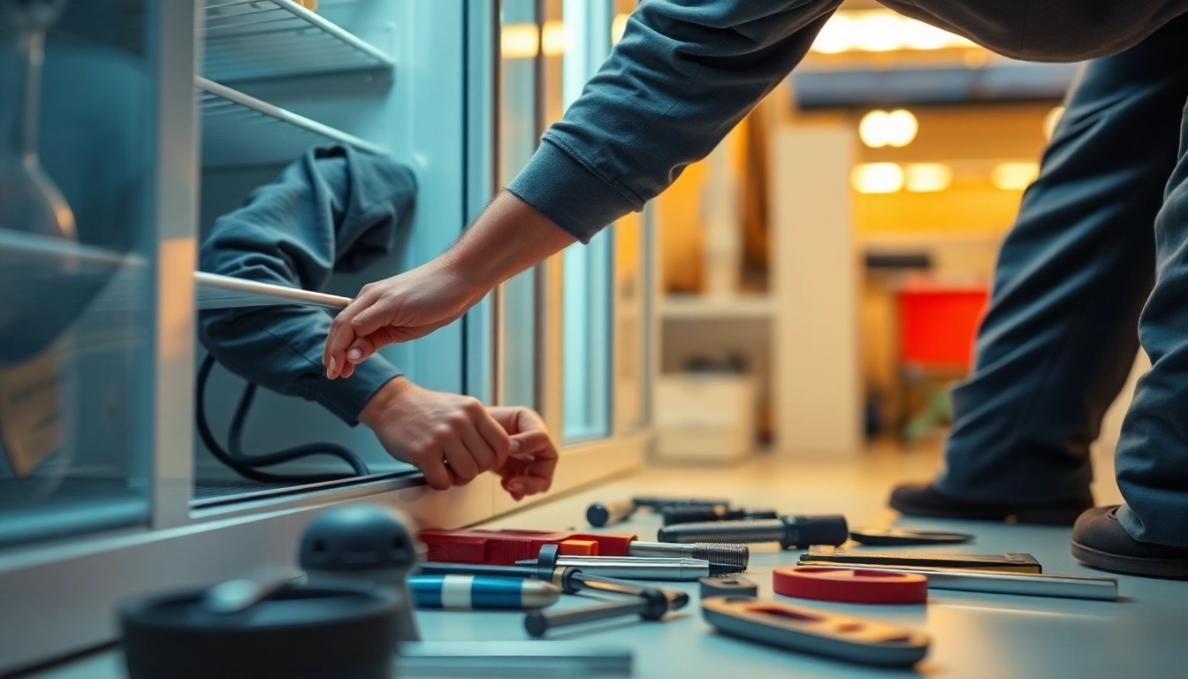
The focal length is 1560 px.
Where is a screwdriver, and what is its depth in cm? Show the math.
Position in the image: (764, 530)
Opposite edges: (657, 535), (847, 528)
Size in pixels = √((847 - 657)² + (535 - 528)²) = 190 px
Real size ≈ 17.3 cm
Depth = focal length · real size / size in pixels = 1560 · 17.3 / 190 = 142.0 cm
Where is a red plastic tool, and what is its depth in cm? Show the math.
Position in the image: (517, 545)
Opposite edges: (427, 545), (634, 540)
Size in pixels = √((634 - 427)² + (545 - 540)²) = 207 px
Real size ≈ 17.1 cm
Depth = focal length · real size / size in pixels = 1560 · 17.1 / 207 = 128.9 cm
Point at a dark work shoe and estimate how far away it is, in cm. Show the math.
Position in the image: (984, 509)
Opposite edges: (891, 499), (1091, 507)
Size in pixels = √((1091 - 891)² + (507 - 499)²) = 200 px
Real size ≈ 22.3 cm
Depth = focal length · real size / size in pixels = 1560 · 22.3 / 200 = 173.9 cm
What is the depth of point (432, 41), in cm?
161.9
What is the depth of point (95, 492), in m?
1.076
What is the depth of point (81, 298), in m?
1.075
